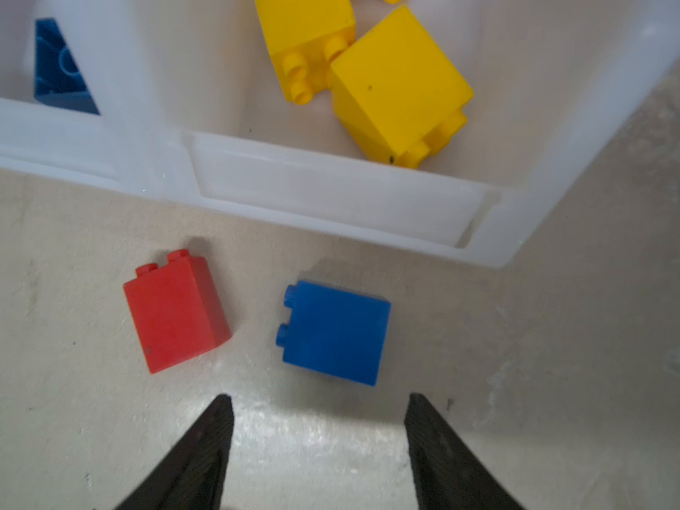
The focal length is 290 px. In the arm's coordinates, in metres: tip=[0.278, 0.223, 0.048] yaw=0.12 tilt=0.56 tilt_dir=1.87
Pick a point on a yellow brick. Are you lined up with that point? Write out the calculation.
Yellow brick: pixel (402, 92)
Going straight down, the gripper lands at: (325, 377)
Error right in the image ≈ 0.030 m
Error up in the image ≈ 0.100 m
Image right, in the arm's axes = (cos(yaw), sin(yaw)) = (cos(0.12), sin(0.12)) = (0.993, 0.120)
Image up, in the arm's axes = (-sin(yaw), cos(yaw)) = (-0.120, 0.993)
Move = error right * image right + error up * image up = 0.030 * (0.993, 0.120) + 0.100 * (-0.120, 0.993) = (0.018, 0.103) m
Goal = tip + move = (0.278, 0.223) + (0.018, 0.103) = (0.296, 0.326) m
Distance to move = sqrt(0.018^2 + 0.103^2) = 0.105 m
Lined up (within 0.02 m)? 0.105 >= 0.02, so no
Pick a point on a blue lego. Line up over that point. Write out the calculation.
Blue lego: pixel (331, 337)
Going straight down, the gripper lands at: (325, 377)
Error right in the image ≈ 0.004 m
Error up in the image ≈ 0.021 m
Image right, in the arm's axes = (cos(yaw), sin(yaw)) = (cos(0.12), sin(0.12)) = (0.993, 0.120)
Image up, in the arm's axes = (-sin(yaw), cos(yaw)) = (-0.120, 0.993)
Move = error right * image right + error up * image up = 0.004 * (0.993, 0.120) + 0.021 * (-0.120, 0.993) = (0.001, 0.021) m
Goal = tip + move = (0.278, 0.223) + (0.001, 0.021) = (0.279, 0.244) m
Distance to move = sqrt(0.001^2 + 0.021^2) = 0.021 m
Already lined up (within 0.02 m)? 0.021 >= 0.02, so no
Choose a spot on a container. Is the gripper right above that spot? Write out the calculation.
Container: pixel (198, 135)
Going straight down, the gripper lands at: (325, 377)
Error right in the image ≈ -0.034 m
Error up in the image ≈ 0.084 m
Image right, in the arm's axes = (cos(yaw), sin(yaw)) = (cos(0.12), sin(0.12)) = (0.993, 0.120)
Image up, in the arm's axes = (-sin(yaw), cos(yaw)) = (-0.120, 0.993)
Move = error right * image right + error up * image up = -0.034 * (0.993, 0.120) + 0.084 * (-0.120, 0.993) = (-0.044, 0.079) m
Goal = tip + move = (0.278, 0.223) + (-0.044, 0.079) = (0.234, 0.302) m
Distance to move = sqrt((-0.044)^2 + 0.079^2) = 0.090 m
Lined up (within 0.02 m)? 0.090 >= 0.02, so no
